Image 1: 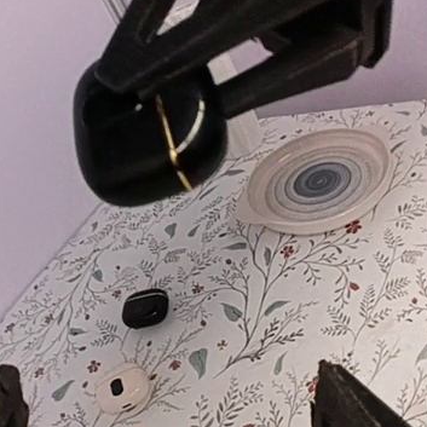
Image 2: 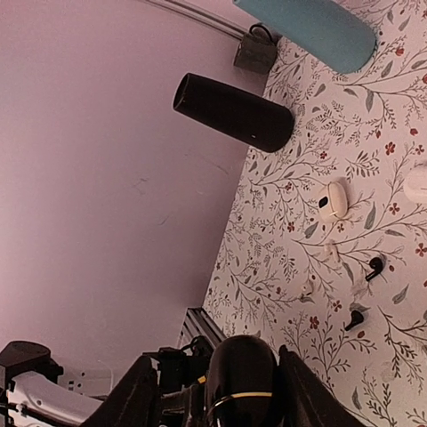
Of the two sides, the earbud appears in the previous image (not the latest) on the left.
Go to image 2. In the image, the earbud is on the right.
